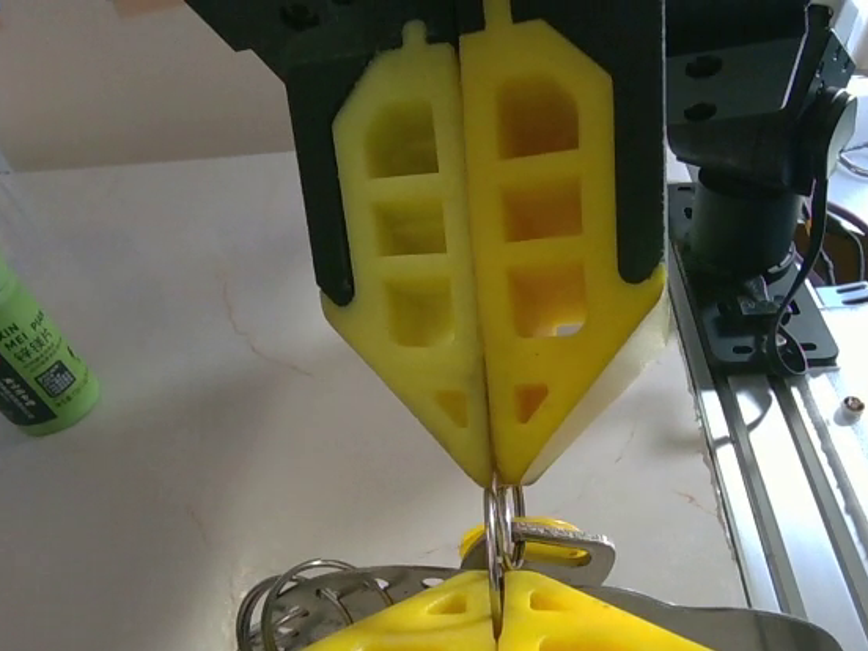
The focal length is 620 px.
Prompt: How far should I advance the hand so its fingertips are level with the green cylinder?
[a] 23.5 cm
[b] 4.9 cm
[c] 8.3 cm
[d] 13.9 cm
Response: a

